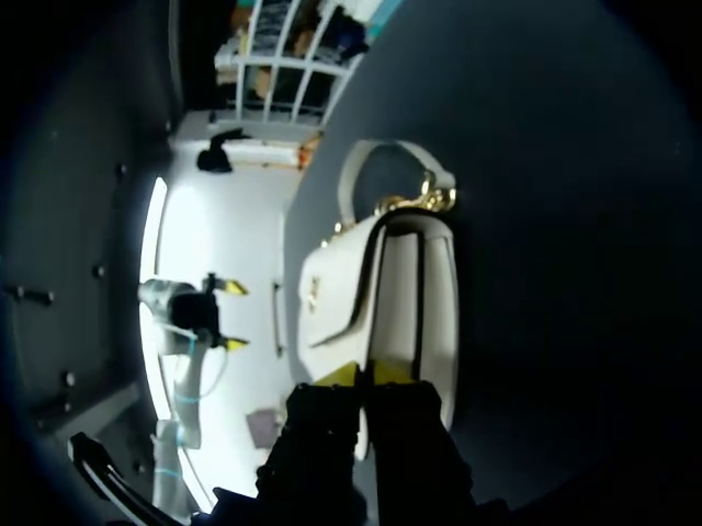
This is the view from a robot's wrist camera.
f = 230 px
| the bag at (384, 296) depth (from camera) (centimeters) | 12.5 |
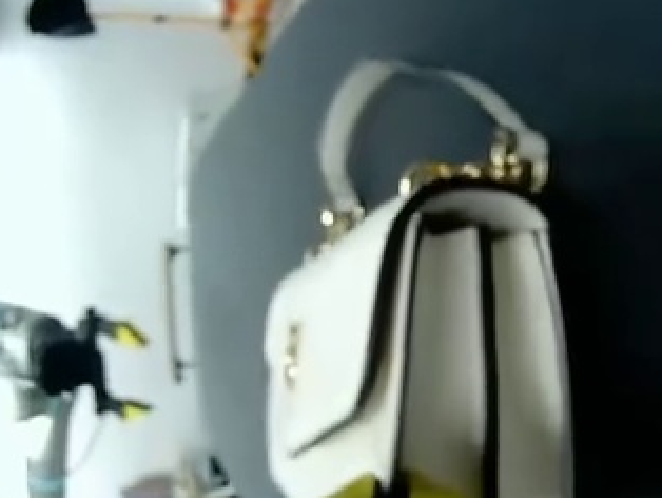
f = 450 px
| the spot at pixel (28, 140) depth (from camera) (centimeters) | 241.5 |
